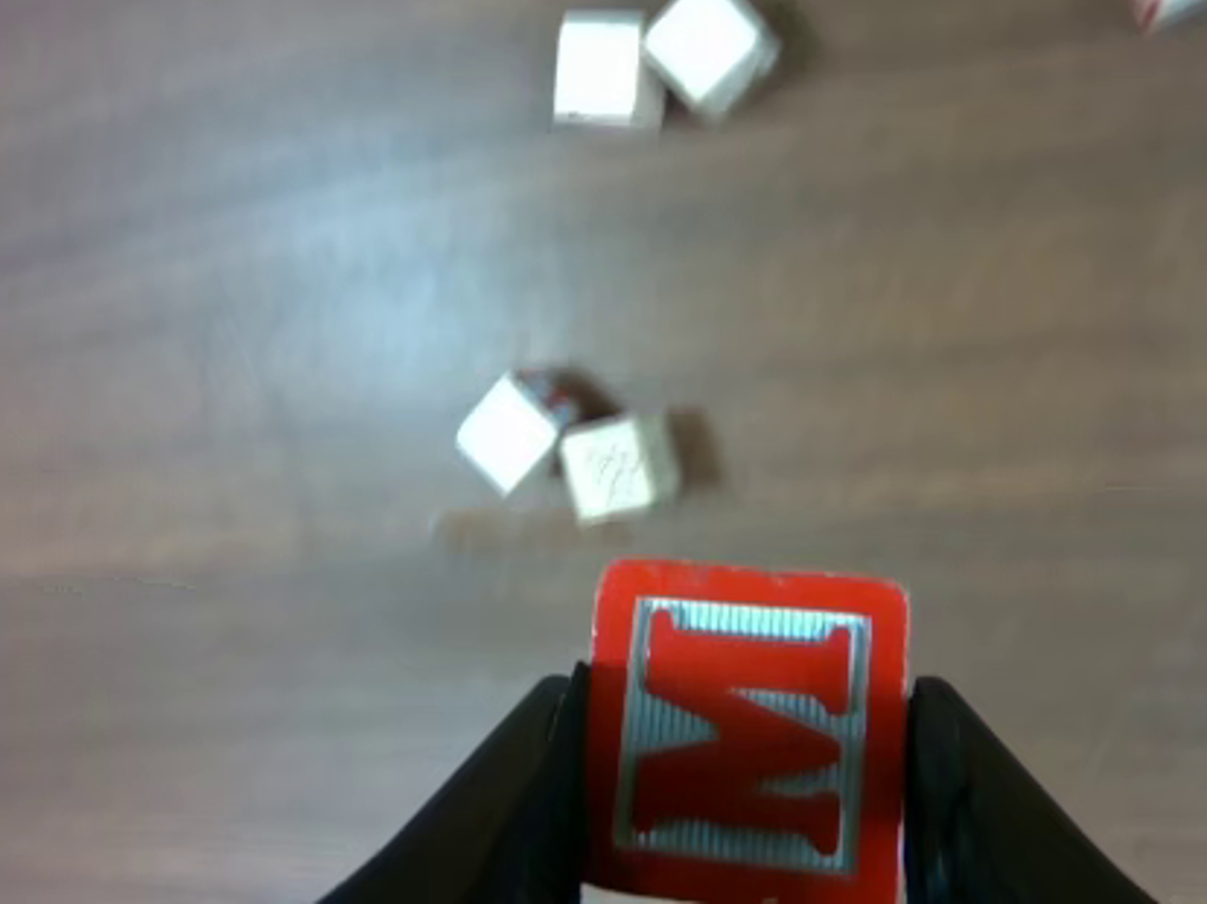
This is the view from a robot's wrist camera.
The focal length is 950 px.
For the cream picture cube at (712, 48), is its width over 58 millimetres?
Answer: No.
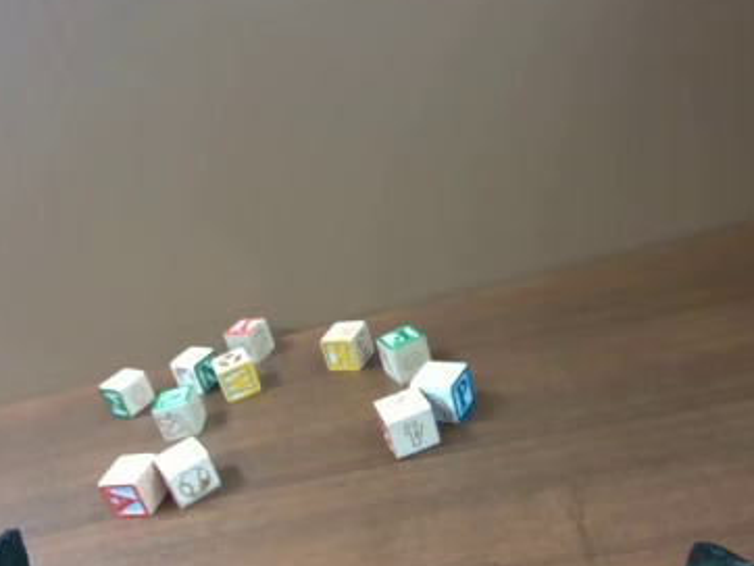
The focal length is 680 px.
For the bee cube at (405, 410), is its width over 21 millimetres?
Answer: Yes.
